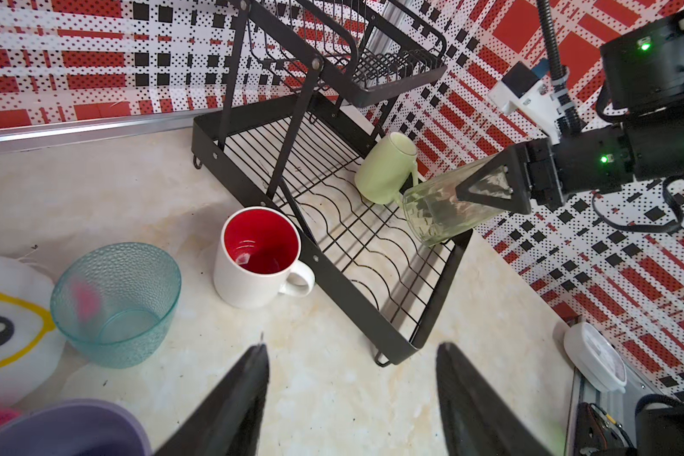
Q: Let me know the depth of the pale-green mug @ <390, 163>. [m]
A: 0.481 m
Q: How far must the fingertips go to be at the teal cup @ <115, 293>? [m]
A: 0.276 m
Q: how far ahead of the gripper tips is the white red-lined mug @ <244, 249> along its axis
[m]
A: 0.233 m
Q: Estimate the left/right move needed to align the gripper with the white red-lined mug @ <244, 249>. [m]
A: left: 0.133 m
